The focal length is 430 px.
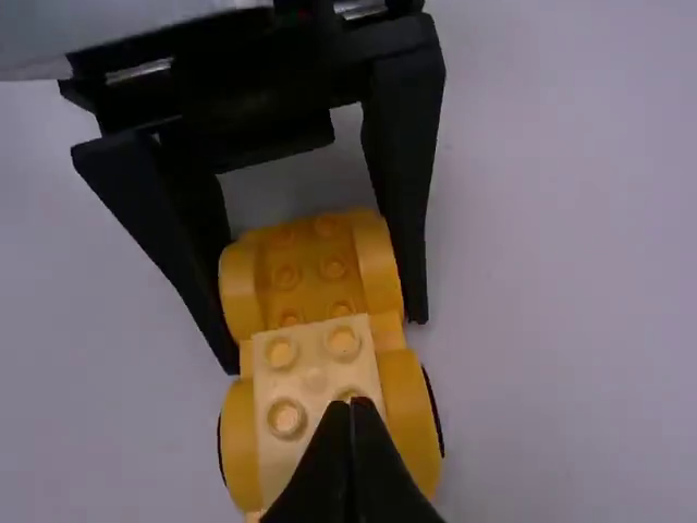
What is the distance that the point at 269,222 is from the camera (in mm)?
174

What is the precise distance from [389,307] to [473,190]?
0.232 feet

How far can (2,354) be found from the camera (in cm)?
16.1

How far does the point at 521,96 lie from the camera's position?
7.40 inches

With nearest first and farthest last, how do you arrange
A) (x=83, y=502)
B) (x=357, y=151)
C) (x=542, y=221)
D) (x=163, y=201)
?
(x=163, y=201) → (x=83, y=502) → (x=542, y=221) → (x=357, y=151)

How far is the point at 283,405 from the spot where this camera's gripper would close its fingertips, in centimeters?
1.8

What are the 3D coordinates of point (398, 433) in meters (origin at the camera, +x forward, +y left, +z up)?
(0.101, -0.011, -0.039)

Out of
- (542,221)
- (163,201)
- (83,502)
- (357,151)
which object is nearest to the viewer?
(163,201)

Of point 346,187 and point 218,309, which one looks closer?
point 218,309

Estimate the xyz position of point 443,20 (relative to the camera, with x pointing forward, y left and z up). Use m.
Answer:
(0.219, -0.048, 0.127)

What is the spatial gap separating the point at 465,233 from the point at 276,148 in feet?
0.249

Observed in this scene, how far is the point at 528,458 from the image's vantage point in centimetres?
12.3

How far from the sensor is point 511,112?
184mm

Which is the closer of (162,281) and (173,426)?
(173,426)

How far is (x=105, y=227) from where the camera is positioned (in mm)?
183

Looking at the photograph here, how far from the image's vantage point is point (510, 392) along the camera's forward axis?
0.434 feet

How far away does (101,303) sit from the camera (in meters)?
0.166

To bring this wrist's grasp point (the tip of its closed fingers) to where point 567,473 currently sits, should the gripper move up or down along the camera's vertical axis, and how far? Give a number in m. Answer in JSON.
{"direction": "down", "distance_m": 0.024}

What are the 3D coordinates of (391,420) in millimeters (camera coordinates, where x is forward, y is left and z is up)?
(102, -10, -37)

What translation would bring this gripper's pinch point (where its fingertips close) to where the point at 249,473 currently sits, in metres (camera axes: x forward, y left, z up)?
(0.008, 0.025, -0.015)

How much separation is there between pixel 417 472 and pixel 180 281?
0.267 feet

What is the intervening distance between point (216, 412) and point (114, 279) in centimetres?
7.2

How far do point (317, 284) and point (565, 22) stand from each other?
18.6cm

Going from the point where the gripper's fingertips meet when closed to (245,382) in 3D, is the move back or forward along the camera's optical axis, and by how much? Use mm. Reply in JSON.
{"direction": "forward", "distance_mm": 19}

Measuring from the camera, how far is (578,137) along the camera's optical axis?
174 mm

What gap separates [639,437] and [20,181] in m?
0.271

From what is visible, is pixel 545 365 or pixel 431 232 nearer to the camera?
pixel 545 365
